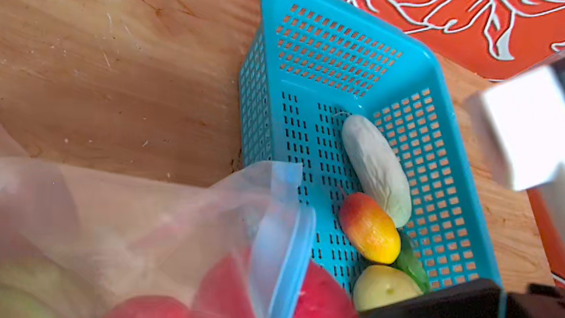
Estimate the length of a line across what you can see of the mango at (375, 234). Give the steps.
Actual size ≈ 7.7 cm
Edges: (344, 200), (396, 258)
Size in pixels = √((396 - 344)² + (258 - 200)²) = 78 px
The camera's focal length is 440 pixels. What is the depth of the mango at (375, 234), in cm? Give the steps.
Distance from the camera = focal length · actual size / size in pixels = 440 · 7.7 / 78 = 43.4 cm
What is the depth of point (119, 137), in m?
0.379
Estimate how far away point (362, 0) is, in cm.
71.5
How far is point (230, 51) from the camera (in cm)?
49.6
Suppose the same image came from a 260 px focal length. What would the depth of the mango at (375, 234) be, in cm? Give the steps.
Distance from the camera = focal length · actual size / size in pixels = 260 · 7.7 / 78 = 25.7 cm
